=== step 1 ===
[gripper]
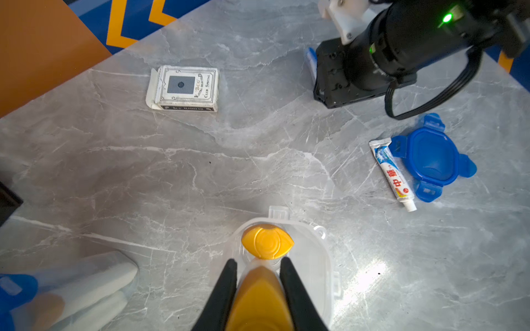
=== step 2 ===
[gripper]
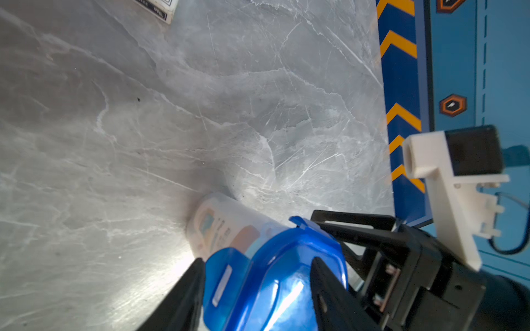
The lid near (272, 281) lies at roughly 92 mm from the camera.
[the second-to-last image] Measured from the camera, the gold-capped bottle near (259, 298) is 67 mm away.
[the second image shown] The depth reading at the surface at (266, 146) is 264 mm.
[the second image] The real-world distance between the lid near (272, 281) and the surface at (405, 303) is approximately 85 mm.
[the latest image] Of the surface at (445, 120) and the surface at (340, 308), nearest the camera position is the surface at (340, 308).
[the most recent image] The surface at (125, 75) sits 172 mm from the camera.
